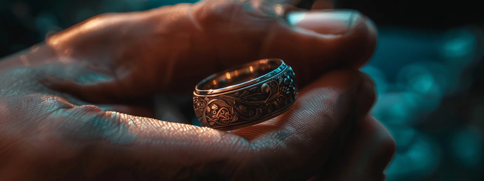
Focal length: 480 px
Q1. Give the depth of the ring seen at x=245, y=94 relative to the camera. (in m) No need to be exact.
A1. 0.10

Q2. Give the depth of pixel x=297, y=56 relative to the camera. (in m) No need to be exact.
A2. 0.12

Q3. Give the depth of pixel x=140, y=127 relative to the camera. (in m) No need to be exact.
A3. 0.09

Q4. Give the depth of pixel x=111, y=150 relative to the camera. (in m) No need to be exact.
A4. 0.08

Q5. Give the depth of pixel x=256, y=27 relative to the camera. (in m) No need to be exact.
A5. 0.11

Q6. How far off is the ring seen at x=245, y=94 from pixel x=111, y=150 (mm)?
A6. 31

